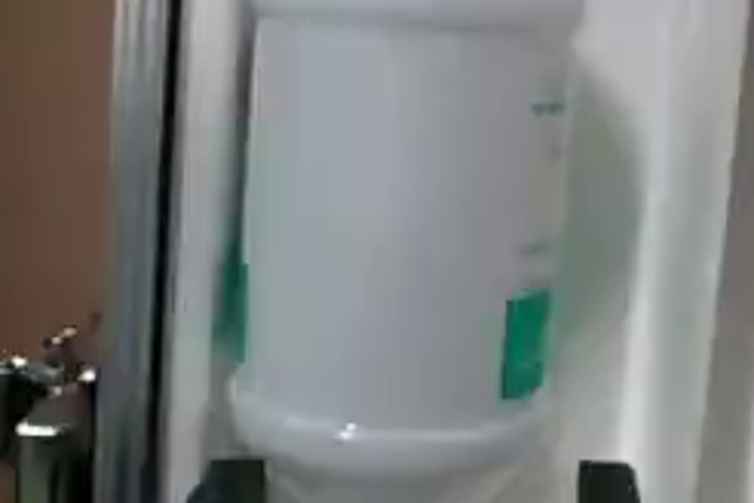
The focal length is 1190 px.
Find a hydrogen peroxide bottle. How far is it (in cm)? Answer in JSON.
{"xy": [393, 274], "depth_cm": 14.8}
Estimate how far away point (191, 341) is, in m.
0.156
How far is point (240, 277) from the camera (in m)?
0.159
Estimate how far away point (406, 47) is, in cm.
14.4
